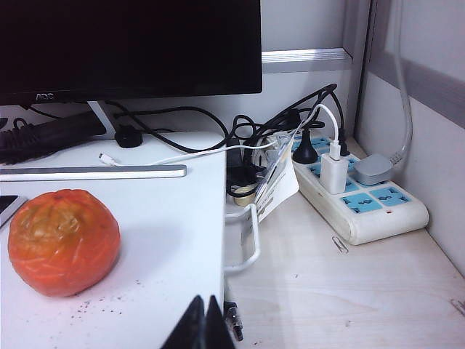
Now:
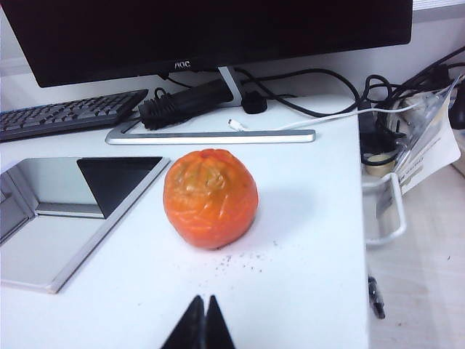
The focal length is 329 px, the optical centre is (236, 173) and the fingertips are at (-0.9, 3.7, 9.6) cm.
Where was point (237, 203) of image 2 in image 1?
[94, 246]
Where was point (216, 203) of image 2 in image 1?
[68, 248]
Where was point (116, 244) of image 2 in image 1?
out of view
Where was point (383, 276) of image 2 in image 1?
[243, 299]
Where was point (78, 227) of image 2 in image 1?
out of view
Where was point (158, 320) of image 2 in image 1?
out of view
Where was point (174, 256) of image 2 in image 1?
[22, 309]
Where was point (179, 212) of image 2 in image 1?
[26, 260]
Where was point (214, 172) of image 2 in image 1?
[66, 215]
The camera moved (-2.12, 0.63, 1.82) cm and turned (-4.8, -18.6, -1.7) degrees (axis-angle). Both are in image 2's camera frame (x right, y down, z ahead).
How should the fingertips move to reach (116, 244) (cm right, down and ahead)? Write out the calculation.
Match in image 1: out of view, so can't triangulate
Depth ~ 28.7 cm
Right of the camera = (x - centre x) * depth / focal length = (116 - 236) * 28.7 / 329 = -10.5 cm
Down from the camera = (y - centre y) * depth / focal length = (244 - 173) * 28.7 / 329 = 6.2 cm
Offset = (right, down, depth) - fingertips = (-10.5, 6.2, 28.7) - (-0.9, 3.7, 9.6) = (-9.6, 2.5, 19.1) cm
Between the fingers? no
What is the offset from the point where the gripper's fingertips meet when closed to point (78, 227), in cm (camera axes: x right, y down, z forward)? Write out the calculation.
Match in image 1: out of view, so can't triangulate
Depth ~ 31.8 cm
Right of the camera ~ -15.1 cm
Down from the camera ~ 5.2 cm
Offset = (right, down, depth) - fingertips = (-15.1, 5.2, 31.8) - (-0.9, 3.7, 9.6) = (-14.2, 1.5, 22.2) cm
Between the fingers? no
